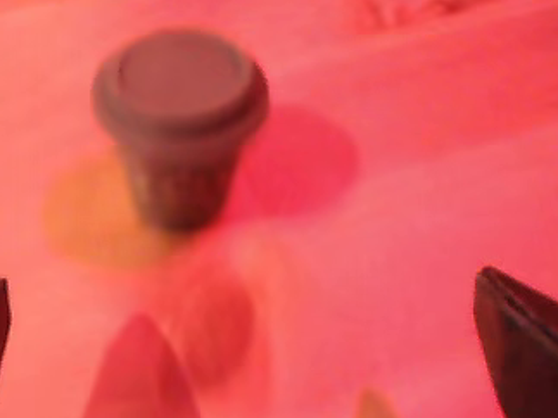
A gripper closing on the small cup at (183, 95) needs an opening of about 0.031 m.
